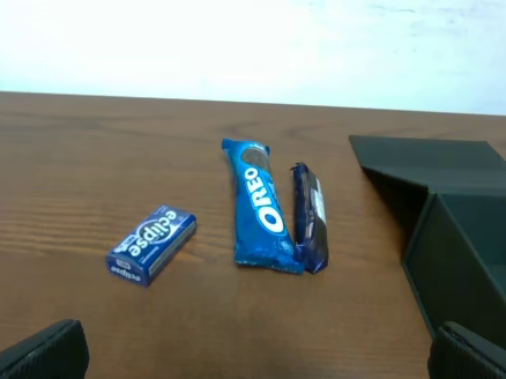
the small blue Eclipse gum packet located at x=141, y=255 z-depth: 29.5cm
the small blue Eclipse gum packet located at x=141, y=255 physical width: 4.0cm
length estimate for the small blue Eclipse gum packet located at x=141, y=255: 7.5cm
